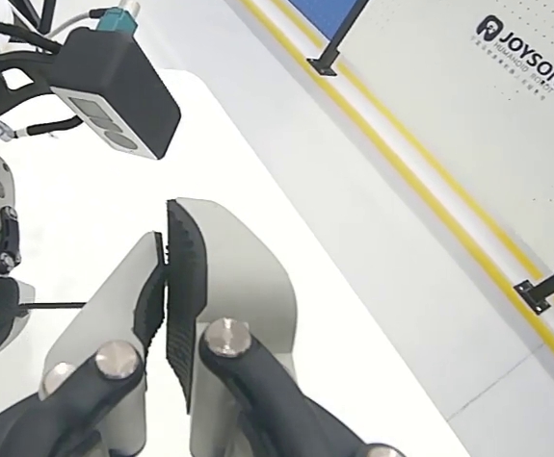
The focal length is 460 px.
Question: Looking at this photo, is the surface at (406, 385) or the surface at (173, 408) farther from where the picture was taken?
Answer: It would be the surface at (406, 385).

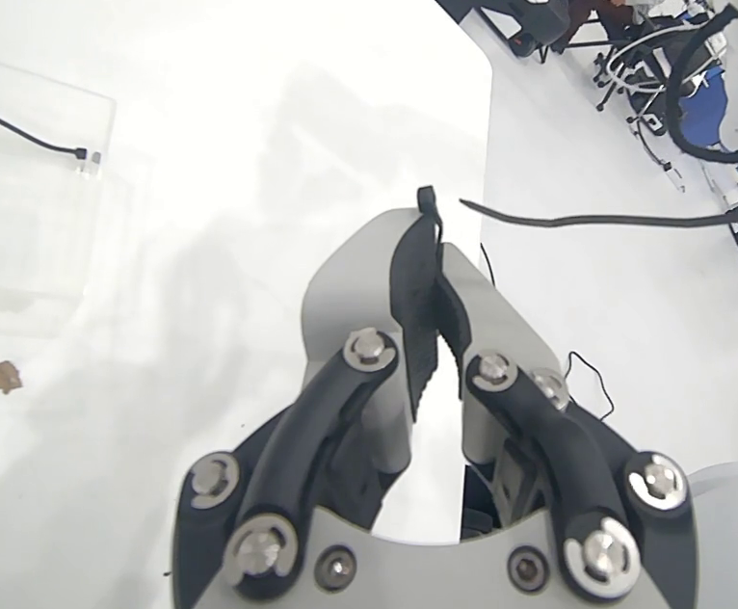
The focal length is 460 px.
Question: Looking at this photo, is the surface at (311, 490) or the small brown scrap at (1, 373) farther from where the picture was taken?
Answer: It would be the small brown scrap at (1, 373).

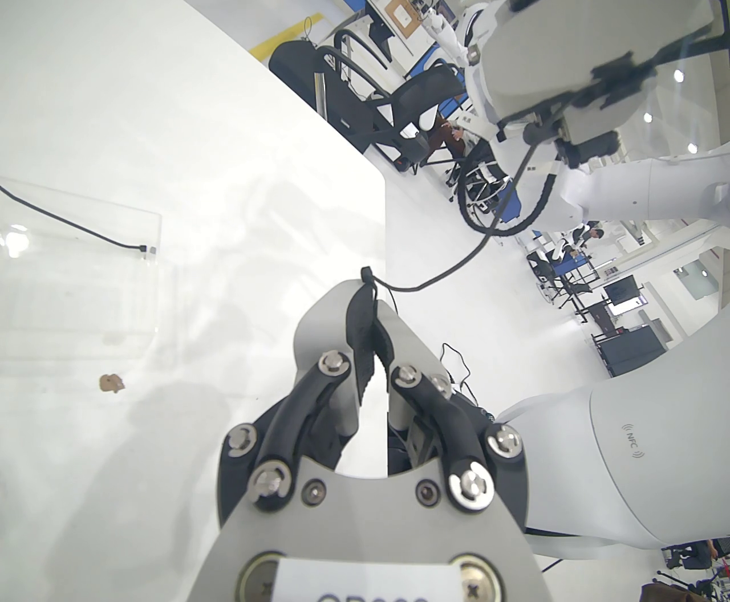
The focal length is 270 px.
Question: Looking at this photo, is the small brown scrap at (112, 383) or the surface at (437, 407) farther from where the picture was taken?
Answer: It would be the small brown scrap at (112, 383).

